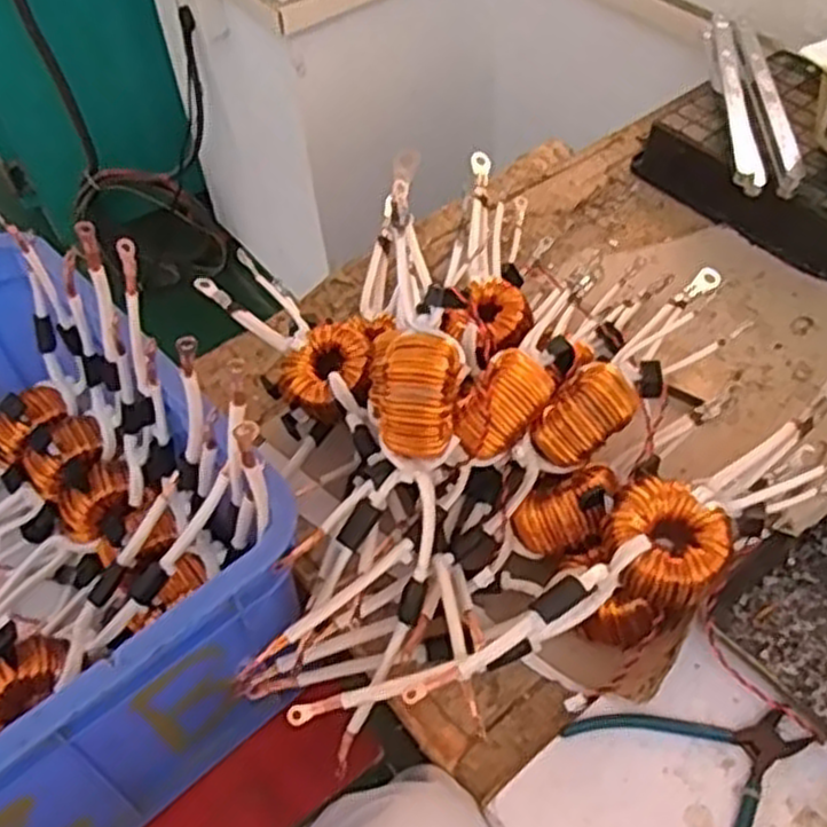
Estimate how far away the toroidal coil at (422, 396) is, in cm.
58.5
